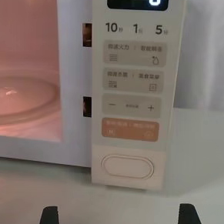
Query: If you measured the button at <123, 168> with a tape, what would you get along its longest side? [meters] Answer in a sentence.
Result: The longest side of the button at <123, 168> is approximately 0.057 meters.
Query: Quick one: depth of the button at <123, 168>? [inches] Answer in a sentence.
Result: The range from the camera to the button at <123, 168> is 13.1 inches.
